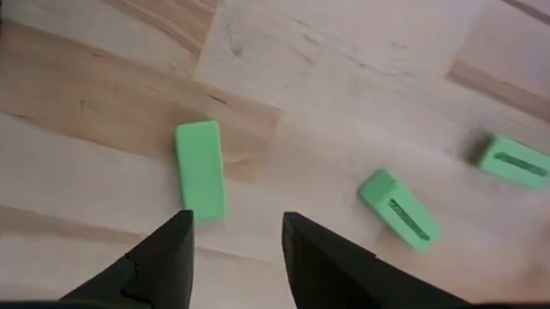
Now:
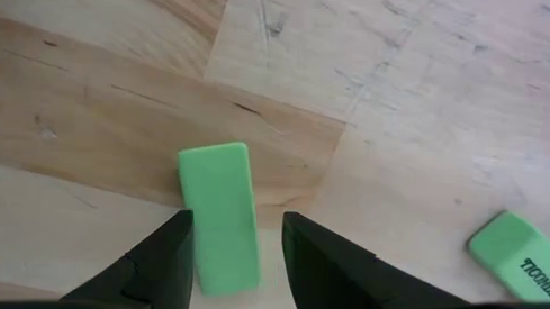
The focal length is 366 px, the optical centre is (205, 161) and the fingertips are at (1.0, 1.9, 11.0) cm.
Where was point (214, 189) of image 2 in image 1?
[197, 151]
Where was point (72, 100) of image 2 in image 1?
[107, 91]
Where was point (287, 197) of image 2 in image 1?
[244, 158]
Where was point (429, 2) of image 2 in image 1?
[331, 38]
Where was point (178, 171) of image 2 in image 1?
[174, 139]
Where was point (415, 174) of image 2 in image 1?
[326, 144]
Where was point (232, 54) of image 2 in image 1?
[210, 65]
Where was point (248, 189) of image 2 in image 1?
[218, 152]
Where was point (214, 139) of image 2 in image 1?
[197, 118]
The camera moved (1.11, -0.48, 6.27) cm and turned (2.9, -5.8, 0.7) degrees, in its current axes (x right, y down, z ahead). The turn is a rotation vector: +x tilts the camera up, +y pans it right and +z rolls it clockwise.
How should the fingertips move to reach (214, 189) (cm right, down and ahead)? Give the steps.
Match in image 1: (197, 151)
Lens distortion: small
Corrected for the turn = (197, 151) rotated by (-2.9, 5.8, -0.7) degrees = (234, 169)
Shift in x = 234 − 214 = 20 px
Pixels from centre = 234 − 205 = 29 px
Depth = (focal length × move right − pixels from centre × move ahead) / shift = (366 × 1.11 − 29 × 6.27) / 20 = (406.26 − 181.83) / 20 = 224.43 / 20 = 11.2 cm
Right of the camera = (x − centre x) × depth / focal length = (214 − 205) × 11.2 / 366 = 0.3 cm
Down from the camera = (y − centre y) × depth / focal length = (189 − 161) × 11.2 / 366 = 0.9 cm
From the fingertips = (right, down, depth) − fingertips = (0.3, 0.9, 11.2) − (1.0, 1.9, 11.0) = (-0.7, -1.0, 0.2) cm
Between the fingers? maybe
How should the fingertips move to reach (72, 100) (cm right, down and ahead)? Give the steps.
Match in image 1: (107, 91)
Lens distortion: small
Corrected for the turn = (107, 91) rotated by (-2.9, 5.8, -0.7) degrees = (146, 112)
Shift in x = 146 − 72 = 74 px
Pixels from centre = 146 − 205 = -59 px
Depth = (focal length × move right − pixels from centre × move ahead) / shift = (366 × 1.11 − (-59) × 6.27) / 74 = (406.26 − (-369.93)) / 74 = 776.19 / 74 = 10.5 cm
Right of the camera = (x − centre x) × depth / focal length = (72 − 205) × 10.5 / 366 = -3.8 cm
Down from the camera = (y − centre y) × depth / focal length = (100 − 161) × 10.5 / 366 = -1.8 cm
From the fingertips = (right, down, depth) − fingertips = (-3.8, -1.8, 10.5) − (1.0, 1.9, 11.0) = (-4.8, -3.7, -0.5) cm
Between the fingers? no
